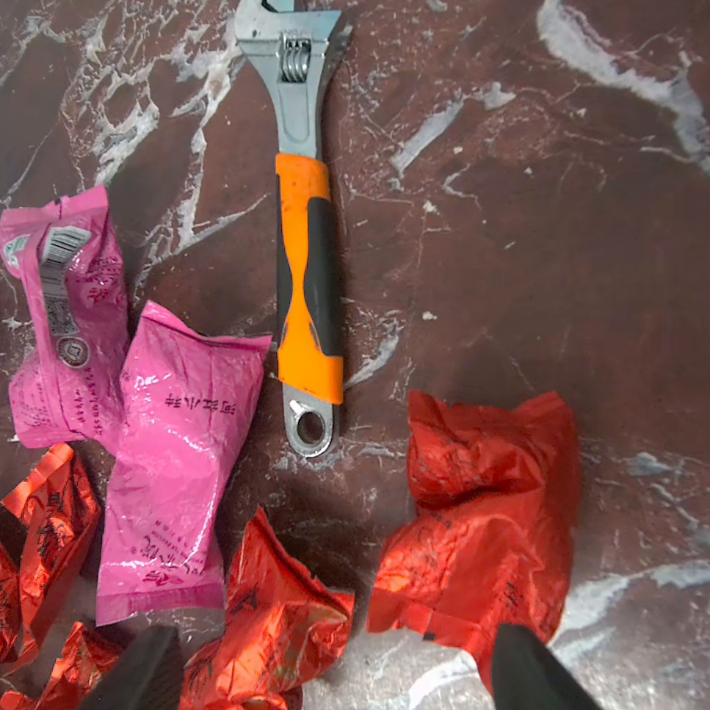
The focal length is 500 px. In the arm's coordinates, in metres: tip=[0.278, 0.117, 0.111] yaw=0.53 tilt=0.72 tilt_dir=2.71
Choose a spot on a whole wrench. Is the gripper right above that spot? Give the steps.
Whole wrench: pixel (294, 42)
Going straight down, the gripper lands at: (430, 564)
Offset right in the image ≈ -0.061 m
Offset up in the image ≈ 0.192 m
Image right, in the arm's axes = (cos(yaw), sin(yaw)) = (cos(0.53), sin(0.53)) = (0.863, 0.506)
Image up, in the arm's axes = (-sin(yaw), cos(yaw)) = (-0.506, 0.863)
Move = offset right · image right + offset up · image up = -0.061 · (0.863, 0.506) + 0.192 · (-0.506, 0.863) = (-0.150, 0.135) m
New position = tip + move = (0.278, 0.117) + (-0.150, 0.135) = (0.128, 0.252) m
Length of the move = √((-0.150)² + 0.135²) = 0.202 m
Lined up (within 0.02 m)? 0.202 ≥ 0.02, so no
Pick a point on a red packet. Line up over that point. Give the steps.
Red packet: pixel (474, 568)
Going straight down, the gripper lands at: (430, 564)
Offset right in the image ≈ 0.013 m
Offset up in the image ≈ 0.000 m
Image right, in the arm's axes = (cos(yaw), sin(yaw)) = (cos(0.53), sin(0.53)) = (0.863, 0.506)
Image up, in the arm's axes = (-sin(yaw), cos(yaw)) = (-0.506, 0.863)
Move = offset right · image right + offset up · image up = 0.013 · (0.863, 0.506) + 0.000 · (-0.506, 0.863) = (0.011, 0.007) m
New position = tip + move = (0.278, 0.117) + (0.011, 0.007) = (0.289, 0.124) m
Length of the move = √(0.011² + 0.007²) = 0.013 m
Lined up already (within 0.02 m)? 0.013 < 0.02, so yes
